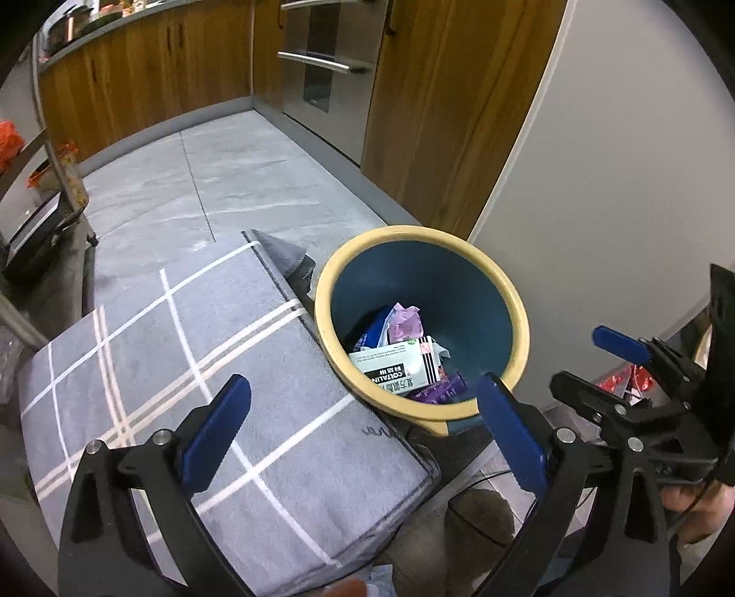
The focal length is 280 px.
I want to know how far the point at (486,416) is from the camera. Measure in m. Approx. 0.096 meters.
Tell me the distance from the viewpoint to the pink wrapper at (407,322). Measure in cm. Approx. 40.6 centimeters.
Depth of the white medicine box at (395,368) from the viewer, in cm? Approx. 38.5 centimeters.
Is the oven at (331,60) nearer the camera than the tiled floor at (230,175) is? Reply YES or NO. YES.
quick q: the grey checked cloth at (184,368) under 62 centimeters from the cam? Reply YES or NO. YES.
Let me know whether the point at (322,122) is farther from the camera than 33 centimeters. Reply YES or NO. YES.
